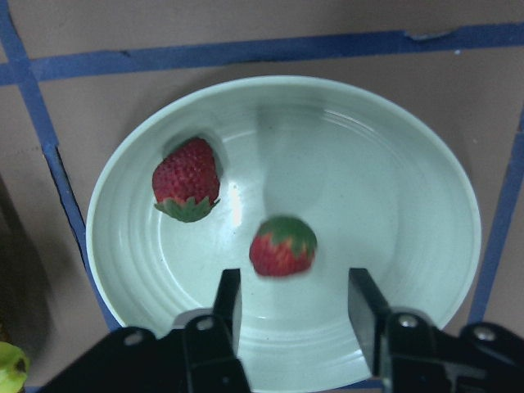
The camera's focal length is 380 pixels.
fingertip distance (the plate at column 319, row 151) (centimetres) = 6.6
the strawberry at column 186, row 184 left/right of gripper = left
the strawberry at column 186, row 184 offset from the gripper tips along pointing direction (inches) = 0.6
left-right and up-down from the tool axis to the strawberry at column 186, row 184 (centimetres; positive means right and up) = -4.7, 4.1
